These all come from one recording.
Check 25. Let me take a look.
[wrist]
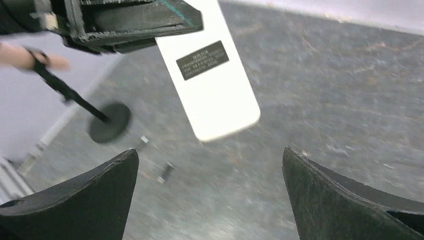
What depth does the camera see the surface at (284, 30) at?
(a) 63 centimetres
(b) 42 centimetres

a

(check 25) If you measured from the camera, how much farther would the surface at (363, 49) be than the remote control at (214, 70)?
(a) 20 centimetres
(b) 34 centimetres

b

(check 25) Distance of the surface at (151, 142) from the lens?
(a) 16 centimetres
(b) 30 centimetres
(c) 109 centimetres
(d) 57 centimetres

d

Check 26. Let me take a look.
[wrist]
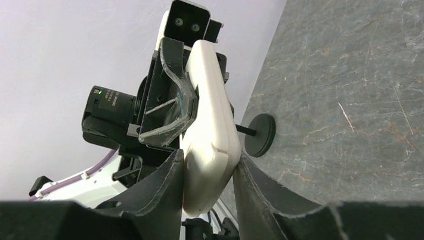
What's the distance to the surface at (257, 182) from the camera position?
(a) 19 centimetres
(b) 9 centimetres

b

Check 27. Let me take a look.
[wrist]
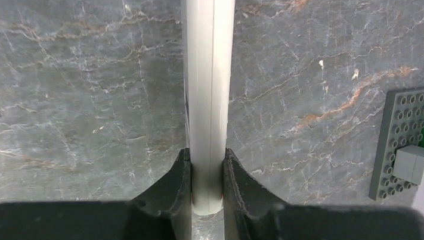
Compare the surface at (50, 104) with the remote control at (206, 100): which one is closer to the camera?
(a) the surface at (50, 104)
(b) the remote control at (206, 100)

b

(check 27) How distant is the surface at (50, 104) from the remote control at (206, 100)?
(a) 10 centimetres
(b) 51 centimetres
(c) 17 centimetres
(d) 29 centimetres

a

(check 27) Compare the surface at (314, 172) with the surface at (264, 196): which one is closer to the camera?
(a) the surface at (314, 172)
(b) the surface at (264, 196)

b

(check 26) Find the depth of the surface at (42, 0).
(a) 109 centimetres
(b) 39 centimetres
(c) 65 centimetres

c

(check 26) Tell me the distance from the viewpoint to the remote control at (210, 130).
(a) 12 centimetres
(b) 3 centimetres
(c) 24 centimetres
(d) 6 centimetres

a

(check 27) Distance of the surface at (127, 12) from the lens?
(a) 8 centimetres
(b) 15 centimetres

b

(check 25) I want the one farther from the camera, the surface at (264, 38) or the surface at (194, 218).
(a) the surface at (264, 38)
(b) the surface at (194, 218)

a

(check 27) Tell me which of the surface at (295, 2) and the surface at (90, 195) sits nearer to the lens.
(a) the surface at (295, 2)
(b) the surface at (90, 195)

b

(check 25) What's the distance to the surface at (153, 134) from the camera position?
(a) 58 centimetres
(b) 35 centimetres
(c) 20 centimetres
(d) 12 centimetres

a

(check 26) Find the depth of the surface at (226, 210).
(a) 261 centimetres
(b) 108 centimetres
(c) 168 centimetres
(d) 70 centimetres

d

